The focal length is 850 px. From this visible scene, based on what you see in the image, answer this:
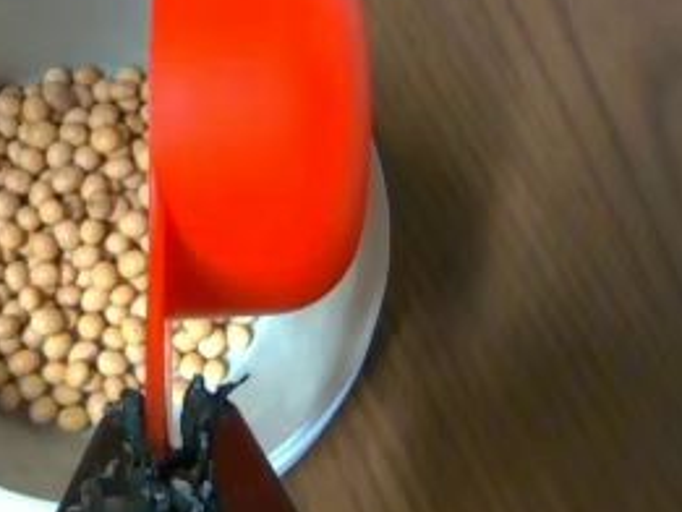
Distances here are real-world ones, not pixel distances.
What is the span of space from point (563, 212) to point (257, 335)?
0.133 m

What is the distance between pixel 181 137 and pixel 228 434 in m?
0.036

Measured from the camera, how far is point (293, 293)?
109mm

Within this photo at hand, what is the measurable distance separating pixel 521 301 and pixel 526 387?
0.027 metres

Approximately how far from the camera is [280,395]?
190 mm

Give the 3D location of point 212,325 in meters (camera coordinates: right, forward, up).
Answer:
(-0.032, 0.211, -0.017)

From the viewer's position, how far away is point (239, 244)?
10.3 cm

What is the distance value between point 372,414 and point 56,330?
0.366 feet

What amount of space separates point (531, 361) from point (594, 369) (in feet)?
0.070

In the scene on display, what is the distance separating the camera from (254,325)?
0.218 metres

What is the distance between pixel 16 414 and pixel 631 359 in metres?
0.200

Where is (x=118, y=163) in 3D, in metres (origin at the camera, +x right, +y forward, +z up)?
(-0.055, 0.204, 0.023)

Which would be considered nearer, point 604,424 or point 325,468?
point 325,468

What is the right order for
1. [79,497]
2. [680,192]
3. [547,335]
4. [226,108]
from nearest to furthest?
1. [79,497]
2. [226,108]
3. [547,335]
4. [680,192]

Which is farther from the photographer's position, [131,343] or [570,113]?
[570,113]

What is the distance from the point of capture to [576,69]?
1.044ft

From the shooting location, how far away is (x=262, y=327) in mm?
217

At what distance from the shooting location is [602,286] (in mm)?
306

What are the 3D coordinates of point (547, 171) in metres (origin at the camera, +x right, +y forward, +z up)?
(0.067, 0.307, 0.029)

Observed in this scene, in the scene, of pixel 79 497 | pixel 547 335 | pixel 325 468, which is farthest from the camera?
pixel 547 335

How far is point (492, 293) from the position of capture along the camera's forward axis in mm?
292

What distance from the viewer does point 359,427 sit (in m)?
0.269
